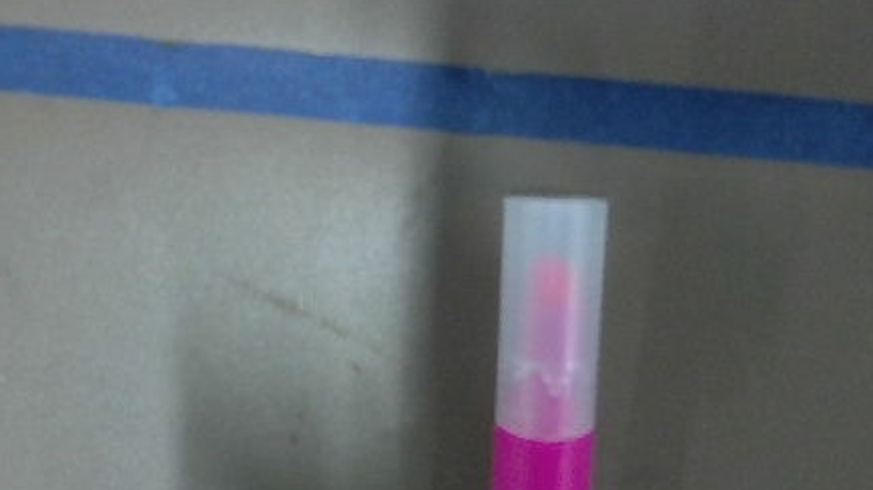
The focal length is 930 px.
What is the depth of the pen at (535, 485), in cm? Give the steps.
True size: about 1.5 cm
Opposite edges: (492, 483), (588, 488)
Size in pixels = sqrt((588 - 492)^2 + (488 - 483)^2) = 96 px
Distance from the camera = focal length * true size / size in pixels = 930 * 1.5 / 96 = 14.5 cm
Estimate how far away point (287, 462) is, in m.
0.15
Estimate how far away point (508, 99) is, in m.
0.14
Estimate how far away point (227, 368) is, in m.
0.15
